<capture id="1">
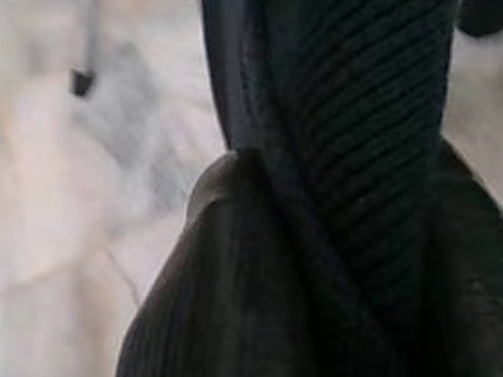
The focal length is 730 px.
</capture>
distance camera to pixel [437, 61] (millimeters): 61
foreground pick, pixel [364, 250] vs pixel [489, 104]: pixel [364, 250]
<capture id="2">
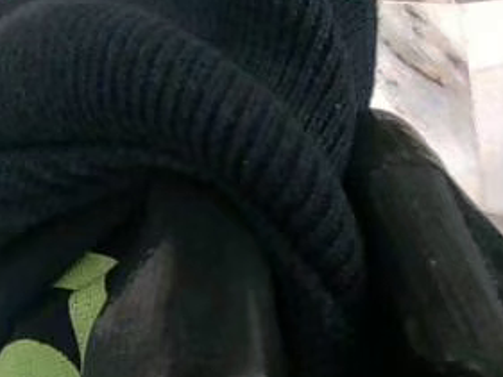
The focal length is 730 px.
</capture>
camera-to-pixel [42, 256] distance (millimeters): 98
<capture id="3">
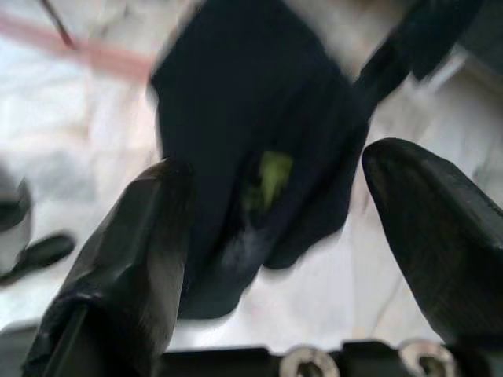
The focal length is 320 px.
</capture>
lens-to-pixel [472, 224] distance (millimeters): 60
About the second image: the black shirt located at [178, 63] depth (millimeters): 65
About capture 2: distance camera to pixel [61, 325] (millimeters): 100
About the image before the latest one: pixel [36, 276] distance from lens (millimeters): 102
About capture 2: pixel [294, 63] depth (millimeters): 74
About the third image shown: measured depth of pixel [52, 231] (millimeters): 746
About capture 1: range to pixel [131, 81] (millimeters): 936
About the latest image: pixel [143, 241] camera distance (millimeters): 60
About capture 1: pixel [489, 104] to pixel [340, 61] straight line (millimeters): 909
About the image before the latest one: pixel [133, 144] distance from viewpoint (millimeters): 70
